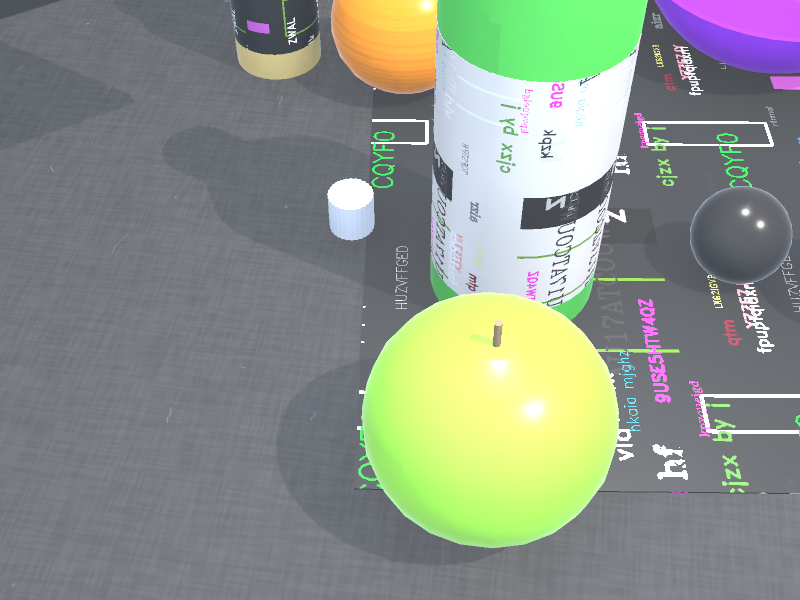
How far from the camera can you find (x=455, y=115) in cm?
36.2

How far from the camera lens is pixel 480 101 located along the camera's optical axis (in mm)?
348

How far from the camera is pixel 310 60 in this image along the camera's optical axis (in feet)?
1.777

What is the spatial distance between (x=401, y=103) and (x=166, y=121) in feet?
0.374

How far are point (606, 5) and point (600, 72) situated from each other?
0.078ft

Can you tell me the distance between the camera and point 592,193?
38.1cm

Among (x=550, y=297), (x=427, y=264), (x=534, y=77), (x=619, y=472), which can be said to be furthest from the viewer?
(x=427, y=264)

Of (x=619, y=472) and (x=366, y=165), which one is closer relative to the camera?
(x=619, y=472)

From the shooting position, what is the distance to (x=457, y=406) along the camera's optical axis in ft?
1.041

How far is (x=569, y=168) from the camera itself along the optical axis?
1.193ft

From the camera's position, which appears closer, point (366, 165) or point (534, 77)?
point (534, 77)

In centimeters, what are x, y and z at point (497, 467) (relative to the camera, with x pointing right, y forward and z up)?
(2.9, 31.4, -4.9)

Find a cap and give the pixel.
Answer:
[351,209]

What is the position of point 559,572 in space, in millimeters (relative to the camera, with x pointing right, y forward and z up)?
(54, 361, -92)

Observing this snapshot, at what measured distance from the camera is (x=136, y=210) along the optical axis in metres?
0.478

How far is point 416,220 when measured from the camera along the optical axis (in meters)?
0.472

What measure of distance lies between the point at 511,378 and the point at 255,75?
282mm

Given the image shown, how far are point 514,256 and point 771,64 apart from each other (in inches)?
7.86
